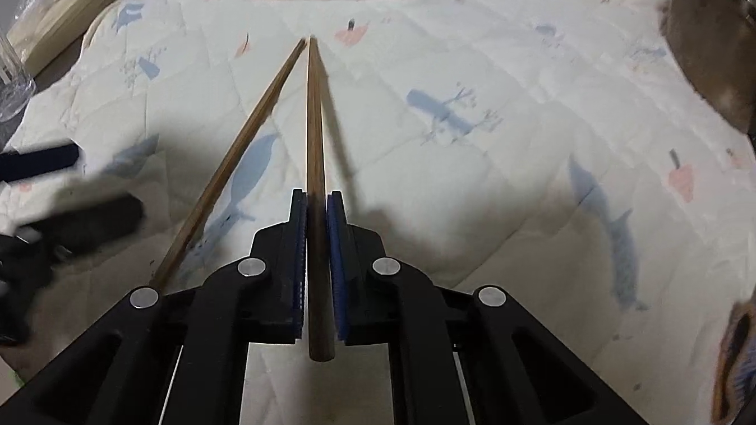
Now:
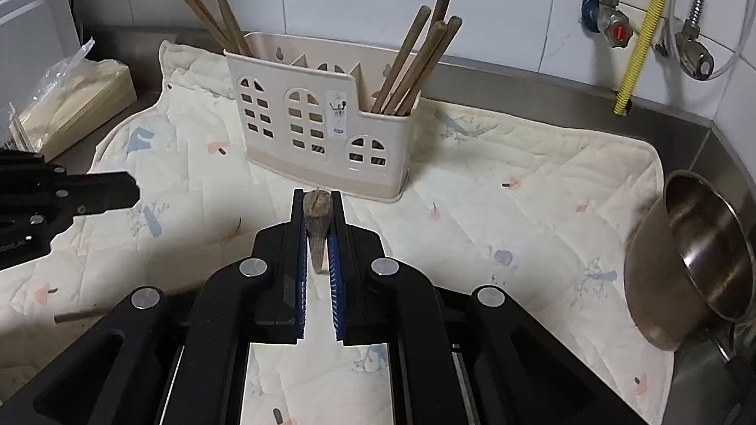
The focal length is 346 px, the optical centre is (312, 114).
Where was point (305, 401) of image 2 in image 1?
[371, 196]
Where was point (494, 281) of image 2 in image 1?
[547, 47]
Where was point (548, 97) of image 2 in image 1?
out of view
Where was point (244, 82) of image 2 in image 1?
out of view
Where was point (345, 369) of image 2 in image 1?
[412, 145]
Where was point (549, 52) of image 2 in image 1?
out of view
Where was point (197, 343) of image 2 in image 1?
on the gripper
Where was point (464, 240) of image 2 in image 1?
[499, 17]
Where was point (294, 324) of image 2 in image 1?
on the gripper
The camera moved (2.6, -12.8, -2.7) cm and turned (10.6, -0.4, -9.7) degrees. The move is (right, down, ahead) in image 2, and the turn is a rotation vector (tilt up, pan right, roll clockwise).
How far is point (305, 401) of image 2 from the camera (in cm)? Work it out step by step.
In image 1: (371, 196)
Lens distortion: too large to triangulate
Depth by eye ~ 18.2 cm
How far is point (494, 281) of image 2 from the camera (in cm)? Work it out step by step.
In image 1: (547, 47)
Lens distortion: too large to triangulate
Depth by eye ~ 25.1 cm
